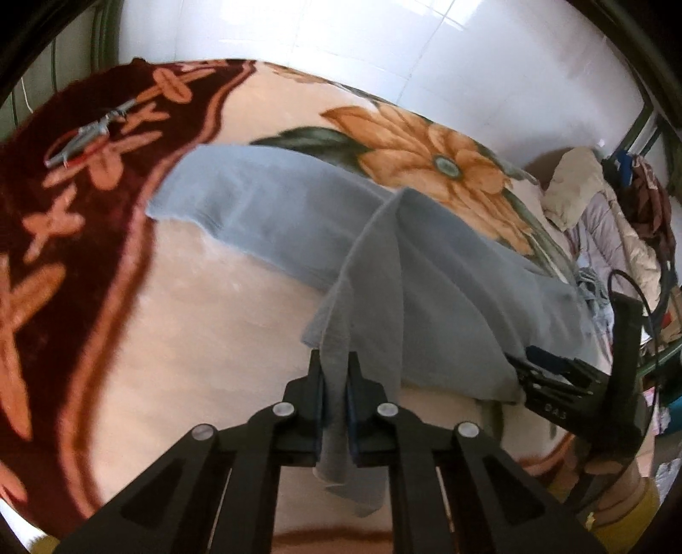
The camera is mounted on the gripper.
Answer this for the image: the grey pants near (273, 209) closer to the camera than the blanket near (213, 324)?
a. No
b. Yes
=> a
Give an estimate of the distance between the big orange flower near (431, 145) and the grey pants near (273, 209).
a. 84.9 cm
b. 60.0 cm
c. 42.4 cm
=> c
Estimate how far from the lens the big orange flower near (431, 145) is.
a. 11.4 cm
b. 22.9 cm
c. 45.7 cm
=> c
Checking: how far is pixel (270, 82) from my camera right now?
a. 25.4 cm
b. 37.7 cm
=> b
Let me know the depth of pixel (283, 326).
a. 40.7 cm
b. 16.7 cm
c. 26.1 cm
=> b
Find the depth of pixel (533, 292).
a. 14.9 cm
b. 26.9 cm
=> b
